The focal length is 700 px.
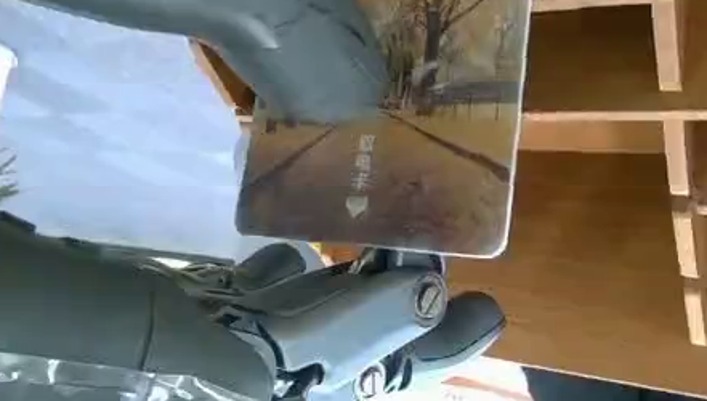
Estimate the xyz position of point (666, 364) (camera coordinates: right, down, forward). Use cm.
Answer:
(8.8, 4.6, 19.7)

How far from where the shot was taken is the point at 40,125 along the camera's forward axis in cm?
334.9

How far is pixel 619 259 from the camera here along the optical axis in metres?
0.213

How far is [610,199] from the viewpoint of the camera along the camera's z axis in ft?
0.725

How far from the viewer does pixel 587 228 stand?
0.222 m

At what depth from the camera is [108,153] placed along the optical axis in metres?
3.520

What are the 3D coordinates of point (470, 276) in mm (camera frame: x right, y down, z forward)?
(40, 25, 237)

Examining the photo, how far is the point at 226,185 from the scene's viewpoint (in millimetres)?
3722

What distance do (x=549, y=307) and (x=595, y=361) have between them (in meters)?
0.021

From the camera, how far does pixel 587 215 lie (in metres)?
0.223

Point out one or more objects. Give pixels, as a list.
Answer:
- autumn tree-lined road [406,71]

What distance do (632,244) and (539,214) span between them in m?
0.031

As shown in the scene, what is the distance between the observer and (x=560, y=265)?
222 millimetres
